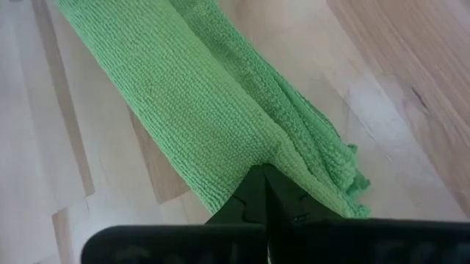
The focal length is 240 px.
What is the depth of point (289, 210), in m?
0.066
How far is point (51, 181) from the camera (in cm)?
15.6
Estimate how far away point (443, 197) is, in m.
0.092
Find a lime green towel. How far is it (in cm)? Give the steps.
Position in the image: (229, 120)
Edge pixels: (164, 153), (262, 59)
Apparent span = sqrt((262 - 164)^2 + (153 - 59)^2) = 136 px
Physical span ≈ 6.6 cm
Depth = focal length * physical span / apparent span = 240 * 6.6 / 136 = 11.6 cm
